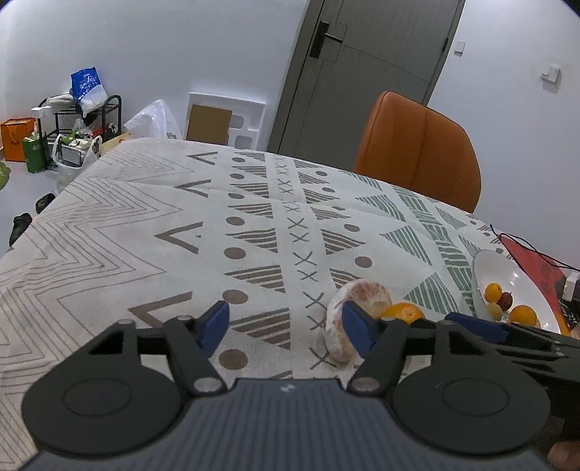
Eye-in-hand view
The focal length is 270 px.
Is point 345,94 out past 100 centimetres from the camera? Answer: Yes
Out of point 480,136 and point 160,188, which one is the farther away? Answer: Point 480,136
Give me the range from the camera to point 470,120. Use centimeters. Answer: ~103 centimetres
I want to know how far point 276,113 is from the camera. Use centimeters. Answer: ~145 centimetres
